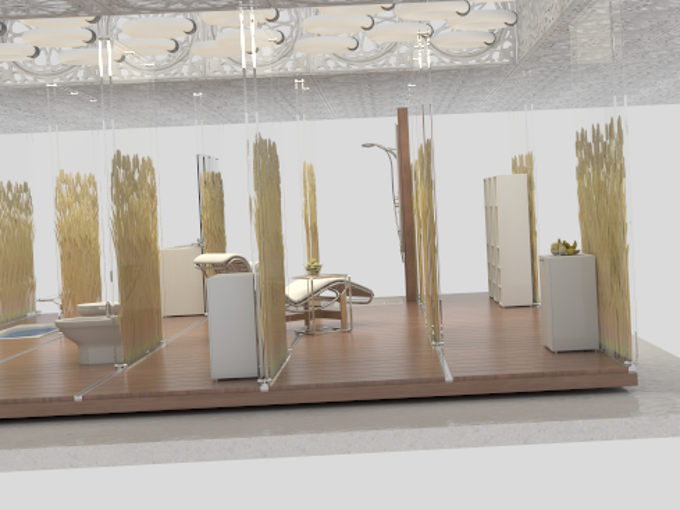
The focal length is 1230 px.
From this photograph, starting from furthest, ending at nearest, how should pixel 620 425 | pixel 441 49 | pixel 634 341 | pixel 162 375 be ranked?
pixel 441 49
pixel 162 375
pixel 634 341
pixel 620 425

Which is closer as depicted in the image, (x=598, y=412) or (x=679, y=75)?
(x=598, y=412)

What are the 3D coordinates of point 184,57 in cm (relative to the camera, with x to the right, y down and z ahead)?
(-184, -235, 1473)

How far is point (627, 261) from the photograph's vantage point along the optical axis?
8.35m

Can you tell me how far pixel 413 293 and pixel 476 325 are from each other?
11.7 feet

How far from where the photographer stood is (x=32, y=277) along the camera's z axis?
16166 mm

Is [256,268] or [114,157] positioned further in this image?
[114,157]

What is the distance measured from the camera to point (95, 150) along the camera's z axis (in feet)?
47.4

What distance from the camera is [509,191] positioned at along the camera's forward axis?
1352cm

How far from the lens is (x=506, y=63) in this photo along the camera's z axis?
1458 cm

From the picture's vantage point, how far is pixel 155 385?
874 centimetres

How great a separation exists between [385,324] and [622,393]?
14.4 feet

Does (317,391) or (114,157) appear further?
(114,157)

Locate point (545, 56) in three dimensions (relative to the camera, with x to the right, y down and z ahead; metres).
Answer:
(2.32, -2.24, 13.72)

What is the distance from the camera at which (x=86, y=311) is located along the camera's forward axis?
1101cm

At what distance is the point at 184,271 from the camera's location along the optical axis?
14714 mm

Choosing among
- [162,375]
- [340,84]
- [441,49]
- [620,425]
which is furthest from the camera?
[340,84]

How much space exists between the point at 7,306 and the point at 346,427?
27.9ft

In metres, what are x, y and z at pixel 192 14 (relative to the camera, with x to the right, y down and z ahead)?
(-1.74, -2.86, 14.71)

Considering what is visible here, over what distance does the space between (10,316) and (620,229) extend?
9097 millimetres

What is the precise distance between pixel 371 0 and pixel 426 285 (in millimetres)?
2798

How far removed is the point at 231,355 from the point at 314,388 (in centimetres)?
74

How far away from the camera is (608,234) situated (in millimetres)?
8704
